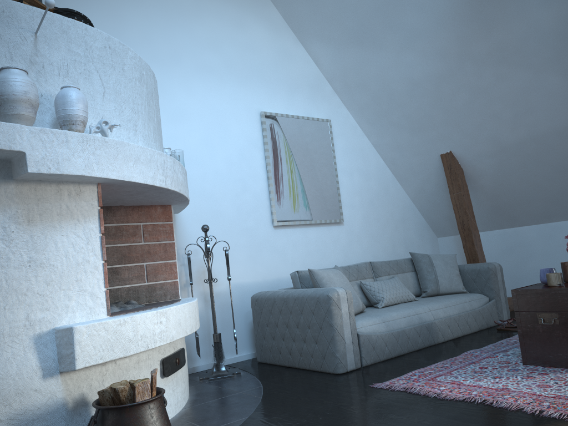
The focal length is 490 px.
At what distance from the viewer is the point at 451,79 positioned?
16.0ft

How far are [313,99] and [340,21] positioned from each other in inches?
34.5

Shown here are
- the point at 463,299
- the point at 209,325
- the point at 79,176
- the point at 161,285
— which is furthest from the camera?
the point at 463,299

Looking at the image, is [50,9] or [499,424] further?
[50,9]

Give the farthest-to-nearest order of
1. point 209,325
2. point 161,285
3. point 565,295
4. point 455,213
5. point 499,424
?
1. point 455,213
2. point 209,325
3. point 161,285
4. point 565,295
5. point 499,424

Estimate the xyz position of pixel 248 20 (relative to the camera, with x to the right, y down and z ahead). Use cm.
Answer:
(-38, -202, 518)

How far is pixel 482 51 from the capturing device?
178 inches

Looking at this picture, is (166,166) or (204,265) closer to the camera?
(166,166)

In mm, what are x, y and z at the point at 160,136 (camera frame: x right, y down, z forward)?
(-886, -545, 3515)

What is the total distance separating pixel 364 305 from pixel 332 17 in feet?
9.78

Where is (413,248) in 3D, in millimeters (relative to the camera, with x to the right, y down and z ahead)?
(1640, 453, 6229)

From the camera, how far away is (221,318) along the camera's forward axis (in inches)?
175

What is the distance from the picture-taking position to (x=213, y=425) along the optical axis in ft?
8.87

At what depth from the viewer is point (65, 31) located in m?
2.68

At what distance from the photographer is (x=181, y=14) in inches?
185

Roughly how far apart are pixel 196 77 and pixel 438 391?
3433 mm

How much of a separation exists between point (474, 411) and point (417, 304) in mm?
2004

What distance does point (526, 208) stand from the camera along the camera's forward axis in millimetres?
5454

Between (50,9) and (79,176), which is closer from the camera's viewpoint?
(79,176)

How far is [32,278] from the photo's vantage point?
2.33m

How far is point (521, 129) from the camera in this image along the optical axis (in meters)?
4.84

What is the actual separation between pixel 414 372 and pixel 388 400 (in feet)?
2.01

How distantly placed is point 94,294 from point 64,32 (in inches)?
56.1
